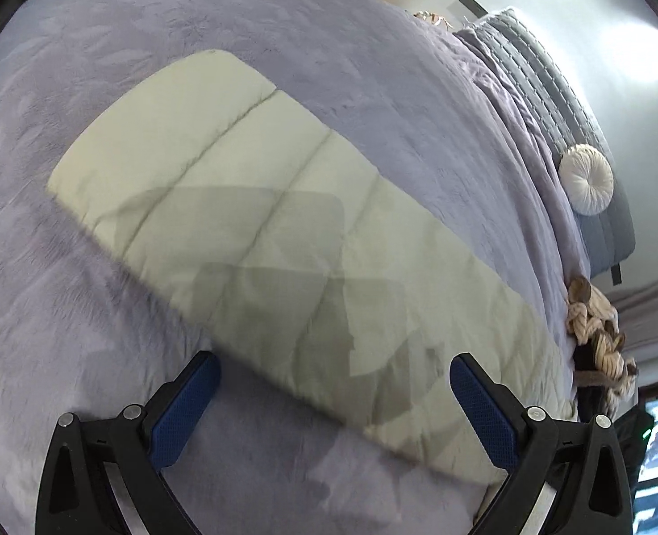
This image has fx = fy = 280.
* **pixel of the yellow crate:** Yellow crate not visible
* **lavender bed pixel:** 375,81
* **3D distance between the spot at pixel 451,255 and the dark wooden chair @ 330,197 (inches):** Not in this picture
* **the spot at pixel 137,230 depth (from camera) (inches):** 3.0
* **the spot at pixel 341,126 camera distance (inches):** 5.9
